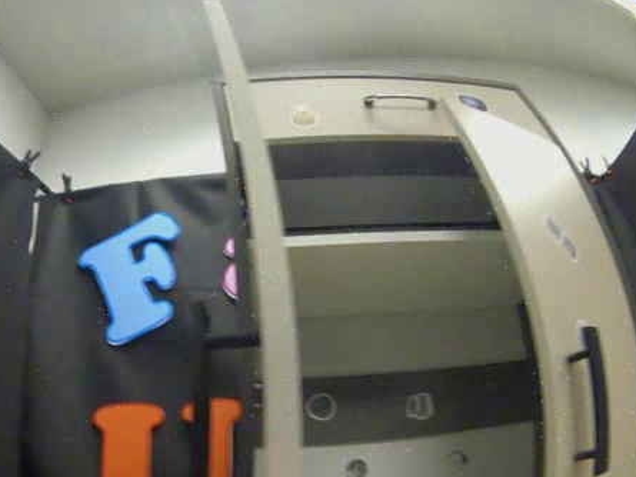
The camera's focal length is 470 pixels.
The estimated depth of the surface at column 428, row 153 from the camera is 63.9 centimetres.
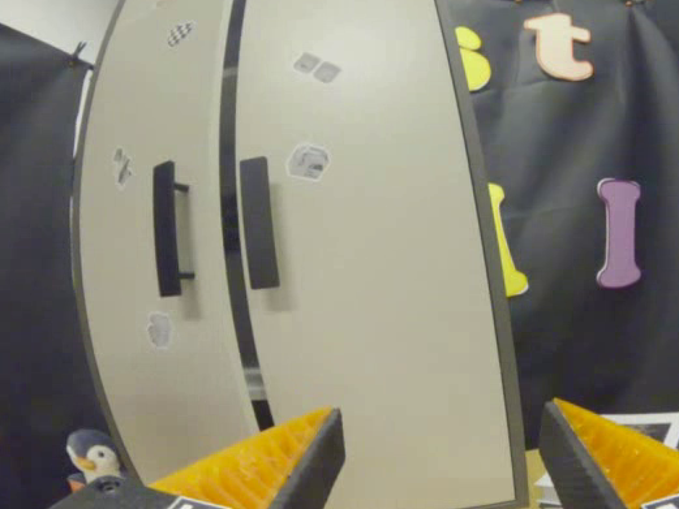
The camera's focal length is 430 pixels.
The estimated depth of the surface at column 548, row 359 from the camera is 88.0 centimetres.
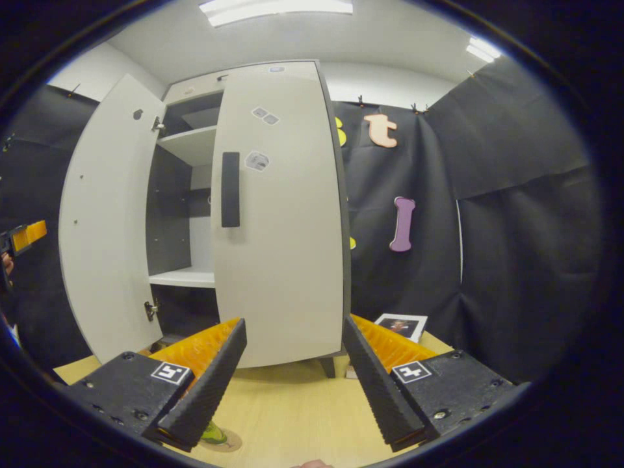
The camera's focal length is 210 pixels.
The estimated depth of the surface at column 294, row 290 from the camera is 39.4 centimetres.
